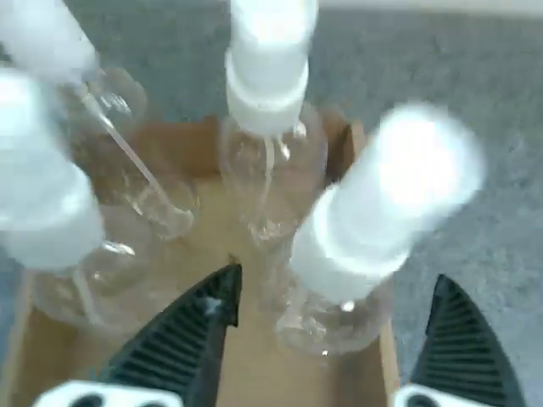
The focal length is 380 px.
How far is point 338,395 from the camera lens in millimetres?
179

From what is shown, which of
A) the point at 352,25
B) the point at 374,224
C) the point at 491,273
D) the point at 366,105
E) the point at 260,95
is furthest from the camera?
the point at 352,25

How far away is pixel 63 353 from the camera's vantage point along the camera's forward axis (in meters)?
0.179

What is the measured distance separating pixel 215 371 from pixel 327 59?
0.227 metres

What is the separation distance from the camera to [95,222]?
0.099m

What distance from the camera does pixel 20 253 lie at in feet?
0.301

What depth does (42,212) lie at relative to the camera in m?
0.085

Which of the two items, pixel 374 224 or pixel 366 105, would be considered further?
pixel 366 105

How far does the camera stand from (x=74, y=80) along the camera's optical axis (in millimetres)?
120

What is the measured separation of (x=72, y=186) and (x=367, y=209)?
0.067 m

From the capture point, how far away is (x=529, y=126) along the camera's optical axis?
9.36 inches

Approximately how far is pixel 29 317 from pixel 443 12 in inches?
12.38

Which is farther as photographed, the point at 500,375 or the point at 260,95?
the point at 260,95

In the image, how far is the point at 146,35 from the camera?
0.280 metres

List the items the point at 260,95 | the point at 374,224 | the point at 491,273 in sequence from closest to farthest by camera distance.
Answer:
the point at 374,224
the point at 260,95
the point at 491,273

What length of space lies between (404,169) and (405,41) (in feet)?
0.787

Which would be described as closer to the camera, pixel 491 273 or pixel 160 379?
pixel 160 379

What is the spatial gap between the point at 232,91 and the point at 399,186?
5.9 cm

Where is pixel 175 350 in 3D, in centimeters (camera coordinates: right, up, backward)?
(-2.3, -3.2, -8.4)

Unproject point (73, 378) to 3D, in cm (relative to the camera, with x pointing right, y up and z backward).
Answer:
(-9.9, -8.4, -18.3)

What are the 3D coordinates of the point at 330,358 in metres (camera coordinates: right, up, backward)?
(0.024, -0.074, -0.185)

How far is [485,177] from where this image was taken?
0.224 m

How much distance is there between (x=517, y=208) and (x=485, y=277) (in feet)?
0.155
